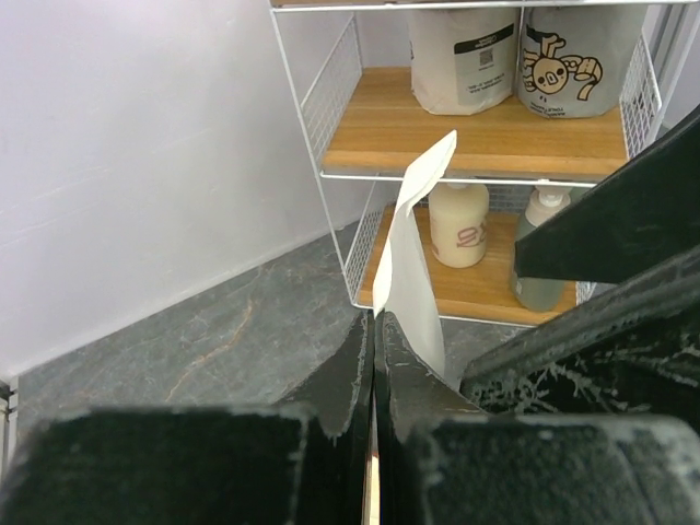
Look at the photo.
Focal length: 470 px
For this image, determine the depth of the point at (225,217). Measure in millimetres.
About 682 mm
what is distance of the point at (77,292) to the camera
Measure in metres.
About 0.67 m
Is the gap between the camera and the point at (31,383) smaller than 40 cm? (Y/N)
N
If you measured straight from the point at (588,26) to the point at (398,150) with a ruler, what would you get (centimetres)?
About 20 cm
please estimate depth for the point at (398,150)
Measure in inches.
About 19 in
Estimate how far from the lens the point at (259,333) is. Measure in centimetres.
About 67 cm
